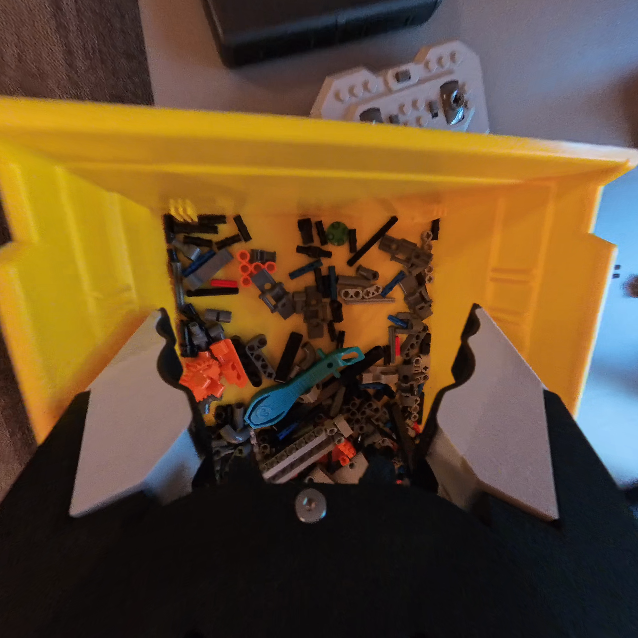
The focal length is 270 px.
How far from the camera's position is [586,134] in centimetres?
21.1

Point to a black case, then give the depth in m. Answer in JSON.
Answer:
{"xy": [310, 31], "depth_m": 0.139}

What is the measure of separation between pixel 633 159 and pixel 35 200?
20.5cm

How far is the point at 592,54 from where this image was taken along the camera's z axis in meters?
0.196

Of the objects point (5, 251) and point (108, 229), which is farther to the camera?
point (108, 229)

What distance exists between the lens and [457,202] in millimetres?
159

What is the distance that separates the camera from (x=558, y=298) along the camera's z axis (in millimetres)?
131

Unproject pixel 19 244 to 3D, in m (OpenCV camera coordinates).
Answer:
(-0.081, -0.020, 0.072)

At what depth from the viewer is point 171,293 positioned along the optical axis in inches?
6.36

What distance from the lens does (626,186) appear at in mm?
231

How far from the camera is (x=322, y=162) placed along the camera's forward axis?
94 millimetres

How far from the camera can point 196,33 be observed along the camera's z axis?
14.3cm

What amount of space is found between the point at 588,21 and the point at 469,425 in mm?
307

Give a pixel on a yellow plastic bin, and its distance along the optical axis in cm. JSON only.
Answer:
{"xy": [310, 165], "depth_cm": 9.6}

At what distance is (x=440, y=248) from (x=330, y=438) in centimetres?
16.5

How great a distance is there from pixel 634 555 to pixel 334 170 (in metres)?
0.123

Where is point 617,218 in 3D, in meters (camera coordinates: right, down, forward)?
(0.265, -0.089, 0.238)

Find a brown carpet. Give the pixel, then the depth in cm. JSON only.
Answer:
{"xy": [69, 45], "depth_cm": 64.5}

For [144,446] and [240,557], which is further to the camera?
[144,446]

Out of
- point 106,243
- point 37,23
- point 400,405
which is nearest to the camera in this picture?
point 106,243
